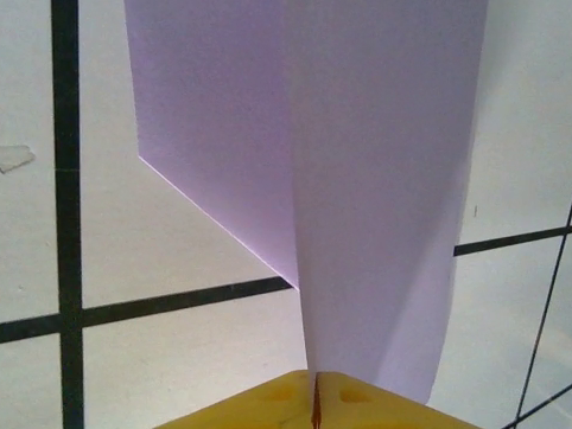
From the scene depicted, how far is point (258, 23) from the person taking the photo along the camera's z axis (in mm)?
90

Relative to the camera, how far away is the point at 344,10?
4.01 inches

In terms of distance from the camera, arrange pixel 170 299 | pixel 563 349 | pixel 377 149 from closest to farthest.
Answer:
1. pixel 170 299
2. pixel 377 149
3. pixel 563 349

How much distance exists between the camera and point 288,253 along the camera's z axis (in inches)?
4.40

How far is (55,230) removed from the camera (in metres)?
0.08

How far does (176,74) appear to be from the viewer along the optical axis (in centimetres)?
8.5

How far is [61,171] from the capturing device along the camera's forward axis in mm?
80

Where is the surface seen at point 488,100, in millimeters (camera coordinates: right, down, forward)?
(63, -35, 143)

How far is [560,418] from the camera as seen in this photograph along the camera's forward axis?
0.27 m

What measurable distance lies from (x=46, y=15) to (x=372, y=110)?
7.1 centimetres

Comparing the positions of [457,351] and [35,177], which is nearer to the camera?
[35,177]

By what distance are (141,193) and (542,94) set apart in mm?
142

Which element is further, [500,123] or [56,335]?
[500,123]

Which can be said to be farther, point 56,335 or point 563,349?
point 563,349

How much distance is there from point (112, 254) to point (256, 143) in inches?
1.40

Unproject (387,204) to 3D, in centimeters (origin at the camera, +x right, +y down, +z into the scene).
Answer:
(2.8, -0.3, 12.7)

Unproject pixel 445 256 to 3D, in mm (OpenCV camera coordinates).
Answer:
(52, 14, 151)

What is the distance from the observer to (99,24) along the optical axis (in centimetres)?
7.8

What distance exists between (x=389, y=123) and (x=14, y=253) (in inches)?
3.43

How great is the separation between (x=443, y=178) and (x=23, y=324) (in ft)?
0.37

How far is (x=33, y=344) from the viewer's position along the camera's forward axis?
0.09 meters

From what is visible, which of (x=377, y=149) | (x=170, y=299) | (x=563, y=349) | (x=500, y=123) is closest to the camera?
(x=170, y=299)
